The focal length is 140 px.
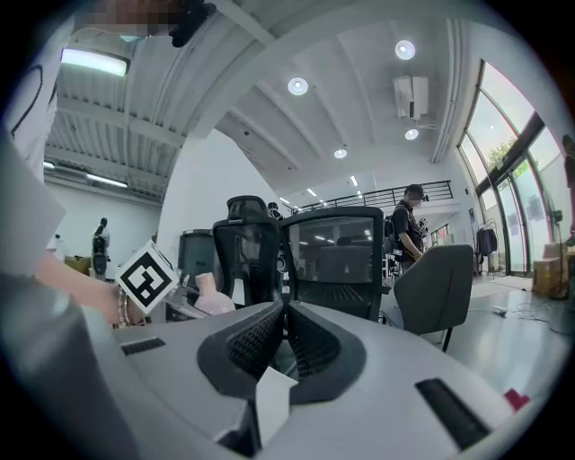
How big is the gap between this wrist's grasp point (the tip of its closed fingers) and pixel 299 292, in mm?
653

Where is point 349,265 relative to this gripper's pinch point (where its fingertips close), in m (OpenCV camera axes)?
(0.283, 0.096, 0.446)

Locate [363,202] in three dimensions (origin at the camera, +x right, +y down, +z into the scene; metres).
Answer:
(3.375, -1.300, 5.445)

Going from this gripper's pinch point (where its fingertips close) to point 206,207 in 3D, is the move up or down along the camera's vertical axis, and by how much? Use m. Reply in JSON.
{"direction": "up", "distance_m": 0.416}

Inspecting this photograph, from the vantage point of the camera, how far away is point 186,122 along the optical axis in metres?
1.353

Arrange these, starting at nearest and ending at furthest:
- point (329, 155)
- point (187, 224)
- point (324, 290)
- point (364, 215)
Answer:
point (364, 215)
point (324, 290)
point (187, 224)
point (329, 155)

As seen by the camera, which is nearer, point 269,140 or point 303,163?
point 269,140

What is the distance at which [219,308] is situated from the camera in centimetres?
18.9

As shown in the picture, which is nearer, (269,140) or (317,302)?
(317,302)

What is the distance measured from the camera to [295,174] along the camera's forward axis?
276.74 inches

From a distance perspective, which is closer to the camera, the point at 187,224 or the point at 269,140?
the point at 187,224

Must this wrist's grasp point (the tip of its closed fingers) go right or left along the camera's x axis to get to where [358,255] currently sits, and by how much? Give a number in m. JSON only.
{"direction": "right", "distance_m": 0.307}

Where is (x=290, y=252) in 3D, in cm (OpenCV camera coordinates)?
(1.7, 10.6, 69.5)

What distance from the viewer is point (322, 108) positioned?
3829mm

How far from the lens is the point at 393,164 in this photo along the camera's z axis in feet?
14.946

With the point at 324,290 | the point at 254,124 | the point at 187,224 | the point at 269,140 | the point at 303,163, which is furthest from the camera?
the point at 303,163

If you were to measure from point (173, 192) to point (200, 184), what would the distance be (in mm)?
506

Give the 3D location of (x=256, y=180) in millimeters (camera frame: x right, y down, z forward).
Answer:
(-805, -1347, 3326)

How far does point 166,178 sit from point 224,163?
1682 millimetres

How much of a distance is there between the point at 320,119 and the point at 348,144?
1757 millimetres

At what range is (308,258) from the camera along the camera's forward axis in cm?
64.7

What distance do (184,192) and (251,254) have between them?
1341mm

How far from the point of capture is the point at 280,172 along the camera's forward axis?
23.881ft

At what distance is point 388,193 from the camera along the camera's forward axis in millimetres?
4754

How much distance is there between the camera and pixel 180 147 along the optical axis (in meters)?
1.570

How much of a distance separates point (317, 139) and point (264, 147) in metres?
2.448

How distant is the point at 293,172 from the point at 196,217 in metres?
6.522
